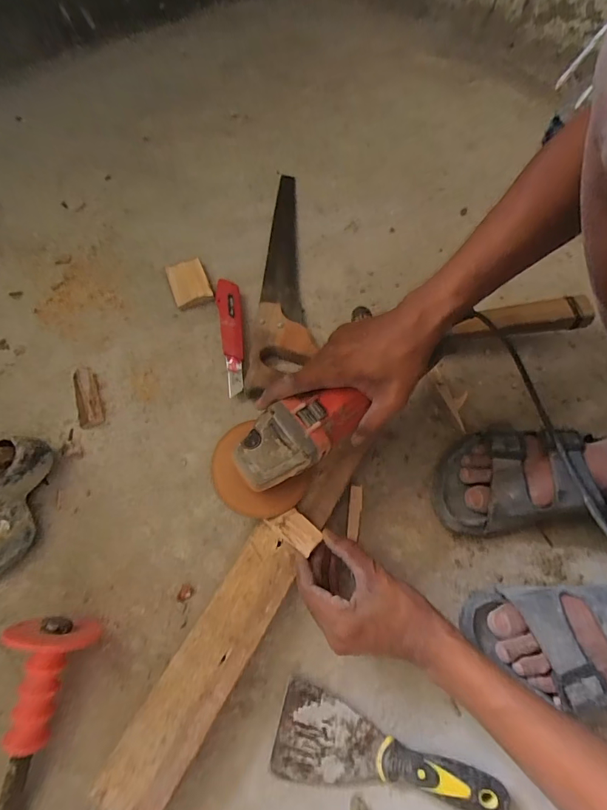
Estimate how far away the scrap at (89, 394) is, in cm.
50.4
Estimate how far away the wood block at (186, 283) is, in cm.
57.4
